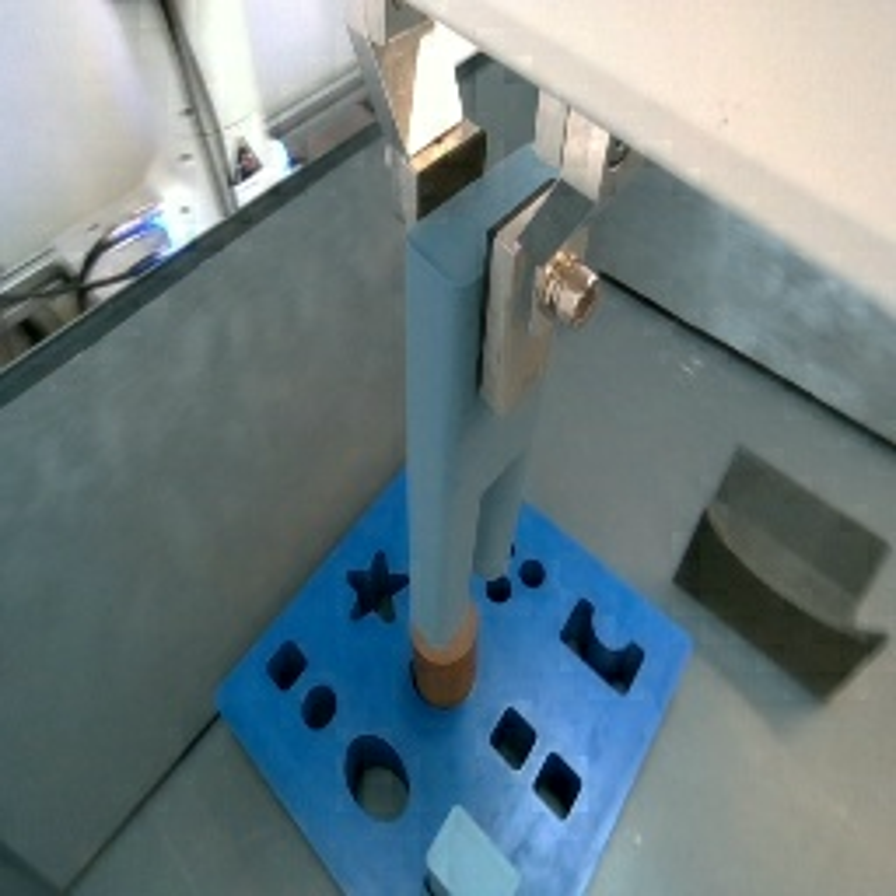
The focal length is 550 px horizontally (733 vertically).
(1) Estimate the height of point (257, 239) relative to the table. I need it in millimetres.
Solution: Roughly 153 millimeters
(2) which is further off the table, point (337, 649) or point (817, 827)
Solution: Point (337, 649)
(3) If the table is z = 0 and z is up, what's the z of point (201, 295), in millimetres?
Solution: Roughly 148 millimeters
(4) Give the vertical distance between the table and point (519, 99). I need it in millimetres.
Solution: Roughly 132 millimeters
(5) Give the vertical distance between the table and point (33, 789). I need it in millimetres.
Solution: Roughly 40 millimeters
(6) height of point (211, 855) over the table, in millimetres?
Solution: Roughly 0 millimeters
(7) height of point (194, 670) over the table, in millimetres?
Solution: Roughly 23 millimeters
